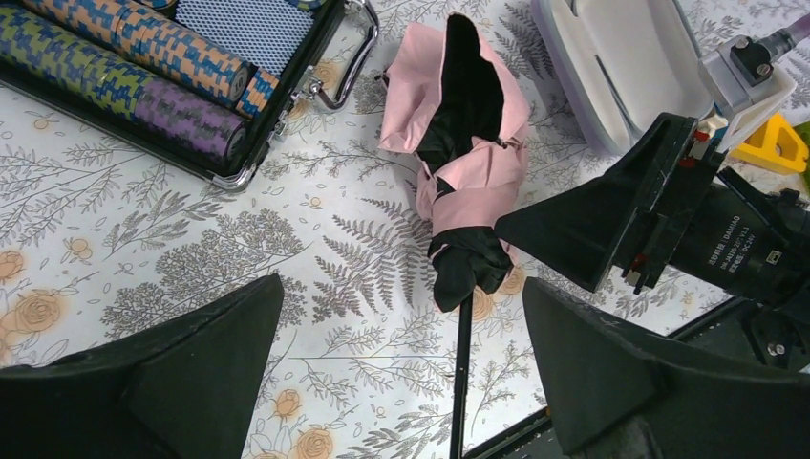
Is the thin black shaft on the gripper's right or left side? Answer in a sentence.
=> That's right.
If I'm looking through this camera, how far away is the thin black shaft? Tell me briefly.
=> 30.4 centimetres.
